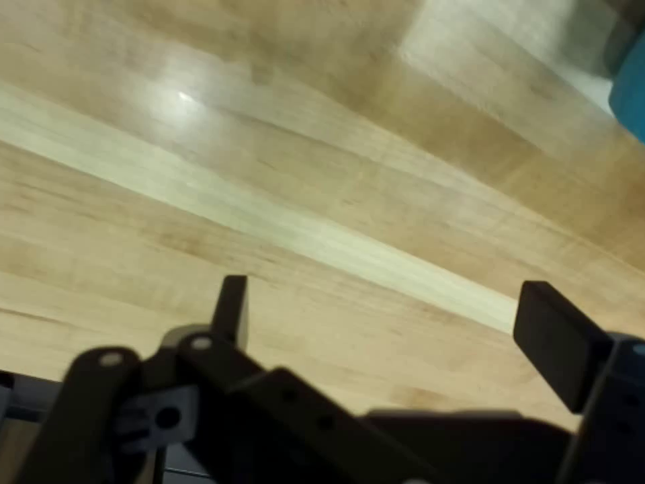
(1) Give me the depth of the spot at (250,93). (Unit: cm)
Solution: The spot at (250,93) sits about 18.9 cm away.
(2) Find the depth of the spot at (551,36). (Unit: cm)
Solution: Looks like 18.7 cm.
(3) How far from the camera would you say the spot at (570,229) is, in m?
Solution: Looks like 0.264 m.
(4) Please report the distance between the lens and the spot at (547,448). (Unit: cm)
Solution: I'd say 8.9 cm.
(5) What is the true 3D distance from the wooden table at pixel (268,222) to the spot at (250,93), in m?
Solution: I'd say 0.068 m.
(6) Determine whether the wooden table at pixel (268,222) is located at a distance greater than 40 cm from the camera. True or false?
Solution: false
